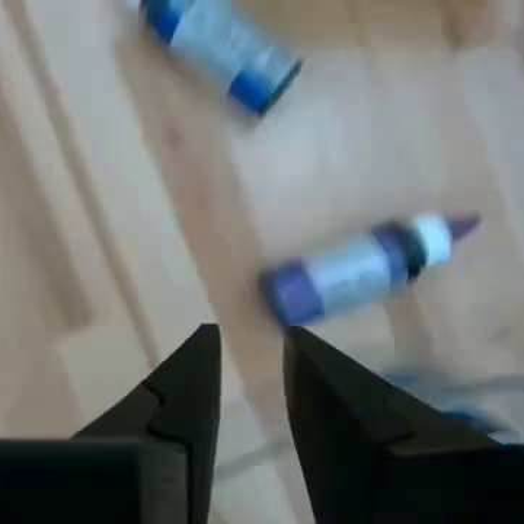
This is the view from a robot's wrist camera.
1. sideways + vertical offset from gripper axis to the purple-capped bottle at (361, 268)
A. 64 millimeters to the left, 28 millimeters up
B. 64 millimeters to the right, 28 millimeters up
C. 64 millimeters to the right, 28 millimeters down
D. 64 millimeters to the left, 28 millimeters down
C. 64 millimeters to the right, 28 millimeters down
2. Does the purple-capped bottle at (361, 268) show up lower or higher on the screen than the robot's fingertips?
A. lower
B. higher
B. higher
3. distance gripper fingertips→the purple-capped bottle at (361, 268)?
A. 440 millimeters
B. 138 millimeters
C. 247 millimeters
B. 138 millimeters
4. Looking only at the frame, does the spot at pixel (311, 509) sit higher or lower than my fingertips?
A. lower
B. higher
A. lower
